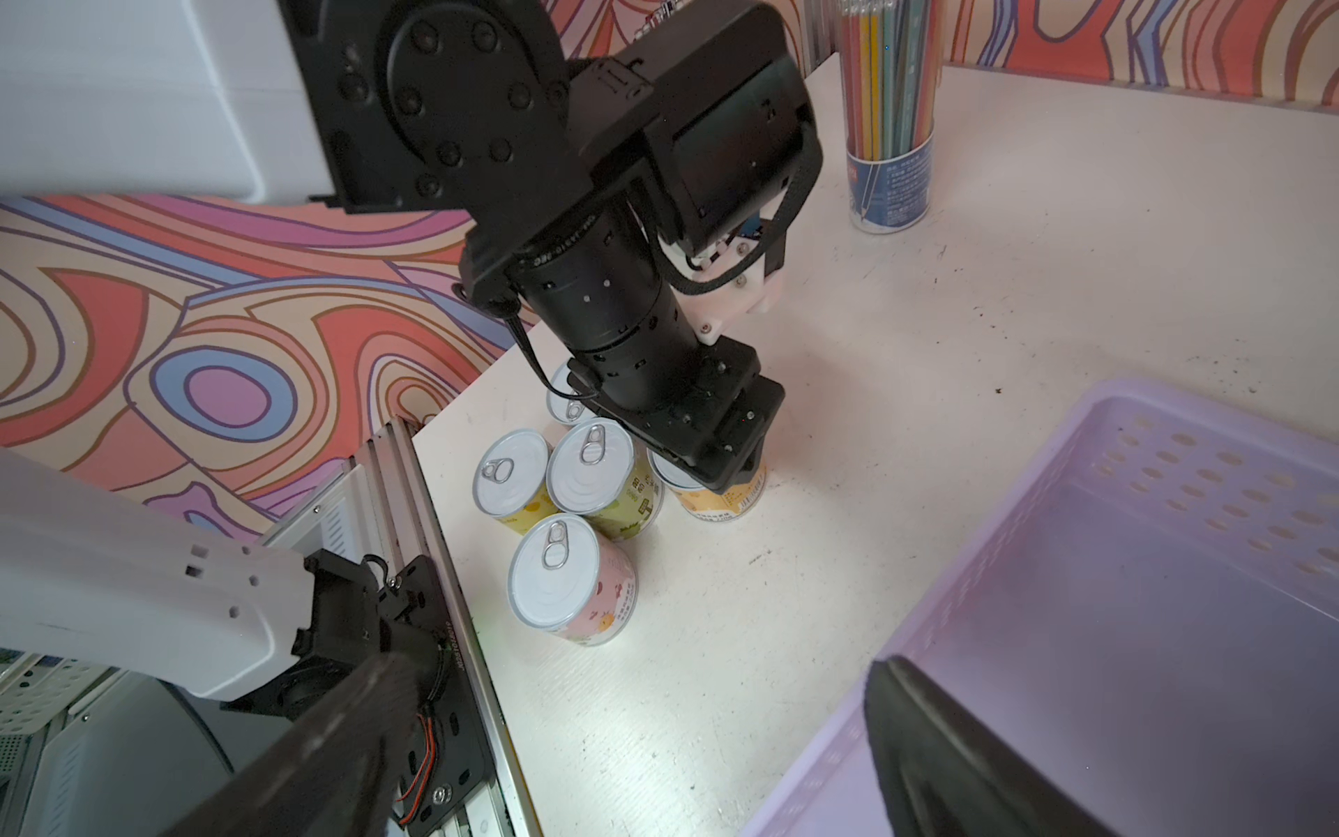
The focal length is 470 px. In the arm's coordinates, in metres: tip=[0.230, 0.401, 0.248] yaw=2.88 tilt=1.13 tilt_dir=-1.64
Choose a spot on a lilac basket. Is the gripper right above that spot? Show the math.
Lilac basket: pixel (1160, 579)
Going straight down, the gripper lands at: (796, 751)
Gap right in the picture ≈ 0.201 m
Gap up in the picture ≈ 0.069 m
Picture right, in the arm's axes = (cos(yaw), sin(yaw)) = (cos(2.88), sin(2.88)) = (-0.966, 0.259)
Picture up, in the arm's axes = (-sin(yaw), cos(yaw)) = (-0.259, -0.966)
Move = gap right · picture right + gap up · picture up = 0.201 · (-0.966, 0.259) + 0.069 · (-0.259, -0.966) = (-0.212, -0.015) m
Target = tip + move = (0.230, 0.401) + (-0.212, -0.015) = (0.018, 0.386) m
Distance to move = √((-0.212)² + (-0.015)²) = 0.213 m
Lined up (within 0.02 m)? 0.213 ≥ 0.02, so no
